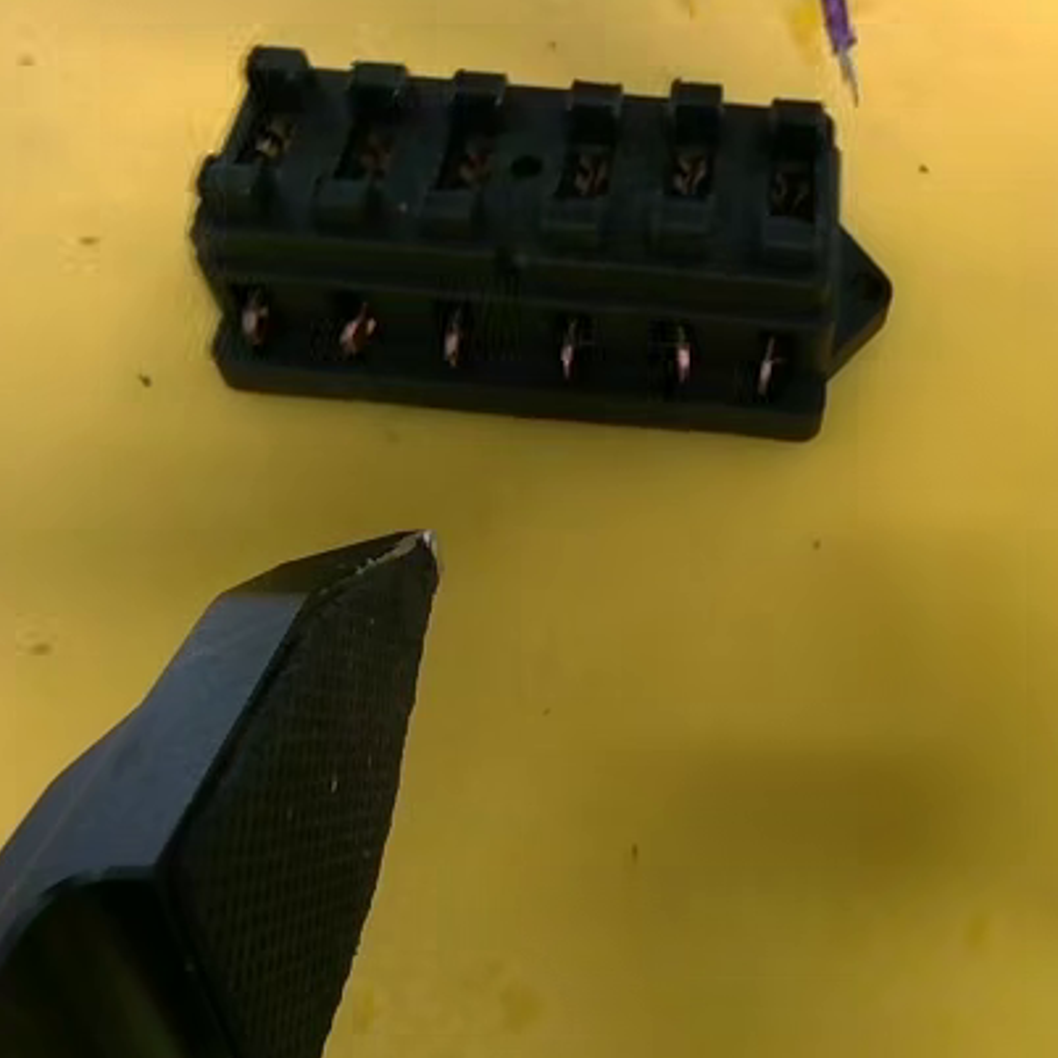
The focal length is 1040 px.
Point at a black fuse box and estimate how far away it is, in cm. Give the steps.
Pixel: (588, 251)
Edge pixels: (199, 212), (883, 274)
Size in pixels = √((883 − 199)² + (274 − 212)²) = 687 px
Physical size ≈ 9.6 cm
Depth = focal length × physical size / size in pixels = 1040 × 9.6 / 687 = 14.5 cm
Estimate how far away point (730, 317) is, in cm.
13.6
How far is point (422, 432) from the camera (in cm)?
15.0
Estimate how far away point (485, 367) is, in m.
0.147
